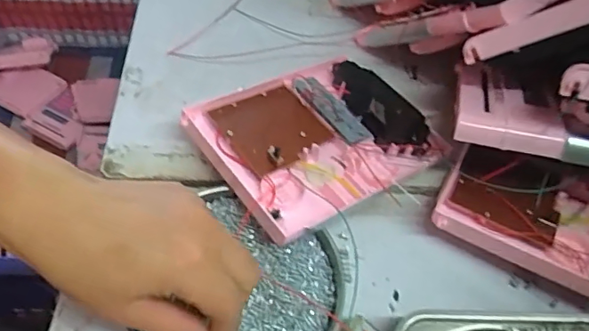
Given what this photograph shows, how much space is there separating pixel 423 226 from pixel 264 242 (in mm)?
122

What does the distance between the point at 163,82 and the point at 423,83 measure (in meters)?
0.231

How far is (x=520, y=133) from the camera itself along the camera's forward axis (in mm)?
335

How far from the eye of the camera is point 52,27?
1.276m

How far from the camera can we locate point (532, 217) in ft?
1.169

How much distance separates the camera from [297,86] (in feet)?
1.354

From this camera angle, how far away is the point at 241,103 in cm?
39.8

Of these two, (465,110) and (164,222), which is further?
(465,110)

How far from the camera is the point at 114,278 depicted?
0.247 metres

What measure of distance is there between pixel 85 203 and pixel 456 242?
255 millimetres

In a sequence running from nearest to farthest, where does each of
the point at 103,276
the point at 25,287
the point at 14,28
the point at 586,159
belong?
the point at 103,276 → the point at 586,159 → the point at 25,287 → the point at 14,28

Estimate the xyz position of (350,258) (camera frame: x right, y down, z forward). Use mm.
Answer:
(40, 66, 363)

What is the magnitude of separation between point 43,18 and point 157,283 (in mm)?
1216

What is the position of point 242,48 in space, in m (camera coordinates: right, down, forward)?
(-0.047, -0.106, 0.460)

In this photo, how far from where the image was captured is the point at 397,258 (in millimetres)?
371

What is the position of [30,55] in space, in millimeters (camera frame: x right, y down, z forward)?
(-631, -263, 1218)

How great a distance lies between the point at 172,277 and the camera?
252 mm

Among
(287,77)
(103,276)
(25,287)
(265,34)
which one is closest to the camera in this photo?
(103,276)

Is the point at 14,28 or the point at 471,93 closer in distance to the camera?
the point at 471,93

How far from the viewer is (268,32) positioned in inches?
18.80

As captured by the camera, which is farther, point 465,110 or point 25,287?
point 25,287

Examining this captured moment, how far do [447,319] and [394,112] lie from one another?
5.79 inches

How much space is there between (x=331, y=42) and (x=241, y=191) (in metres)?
0.197
